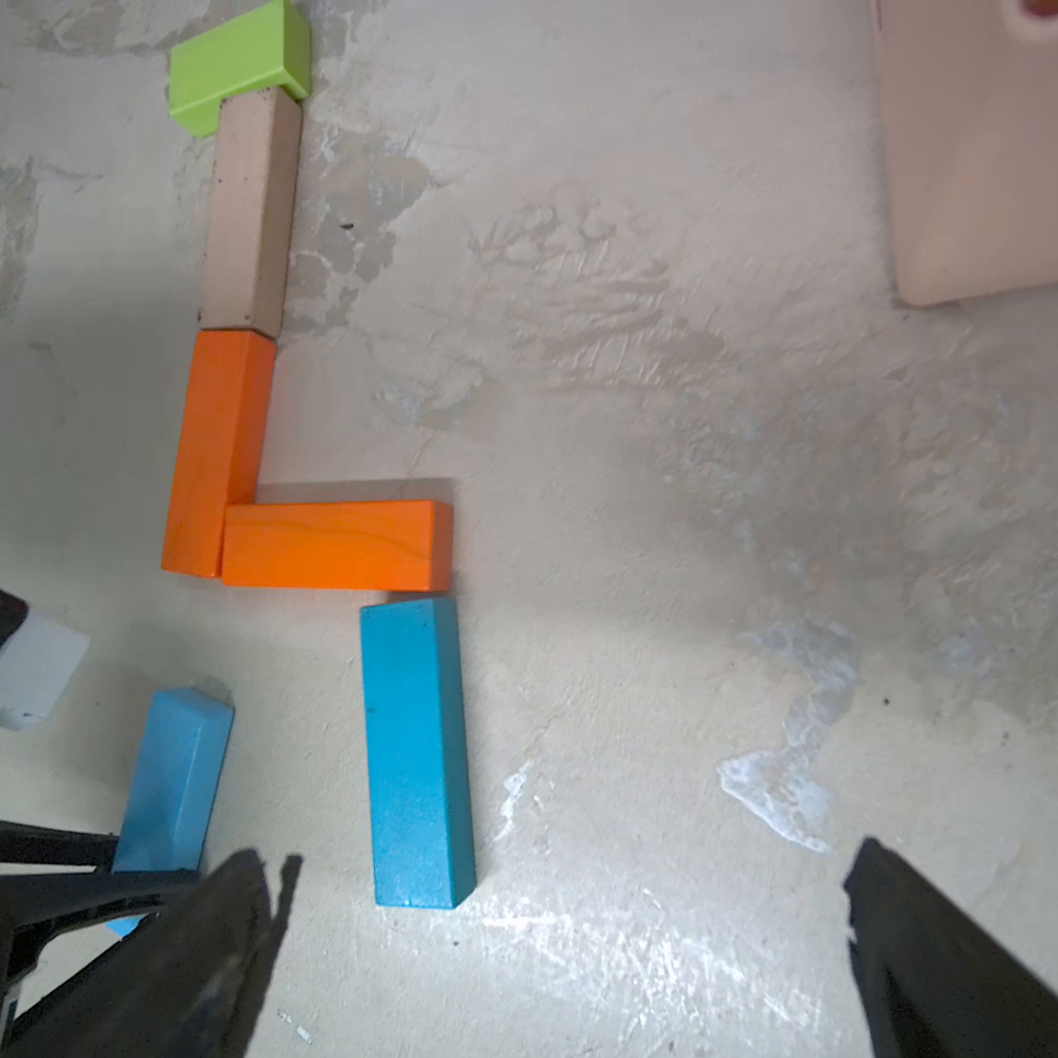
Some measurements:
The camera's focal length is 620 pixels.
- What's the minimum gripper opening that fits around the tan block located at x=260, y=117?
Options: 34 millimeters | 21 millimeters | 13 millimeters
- 34 millimeters
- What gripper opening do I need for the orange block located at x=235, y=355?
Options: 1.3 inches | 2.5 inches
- 1.3 inches
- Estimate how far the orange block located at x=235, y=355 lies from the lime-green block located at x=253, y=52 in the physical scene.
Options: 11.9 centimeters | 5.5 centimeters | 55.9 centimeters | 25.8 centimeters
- 11.9 centimeters
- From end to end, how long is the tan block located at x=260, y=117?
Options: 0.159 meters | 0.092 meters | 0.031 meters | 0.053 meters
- 0.092 meters
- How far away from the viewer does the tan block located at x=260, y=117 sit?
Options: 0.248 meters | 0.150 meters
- 0.248 meters
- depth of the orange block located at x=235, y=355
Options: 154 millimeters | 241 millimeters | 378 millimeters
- 241 millimeters
